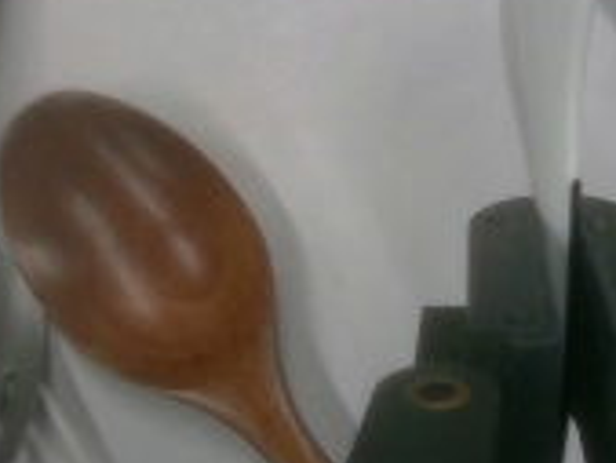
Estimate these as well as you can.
Which has the larger distance to the camera, the spot at pixel (151, 326) or the spot at pixel (165, 1)? spot at pixel (165, 1)
I want to know how far the spot at pixel (588, 224) is from the camera. (in mm) Number only. 86
Can you estimate how far the spot at pixel (133, 129) is from the spot at pixel (410, 253), in mm? Number only. 60
the camera and the spot at pixel (74, 333) more than 200 mm apart? no
Quick sanity check: the spot at pixel (410, 253) more than 70 mm out from the camera? yes
What distance separates the spot at pixel (304, 5) from the camera, in mm? Number only. 184
Less than 70 mm from the camera: is that where the spot at pixel (133, 129) is? no
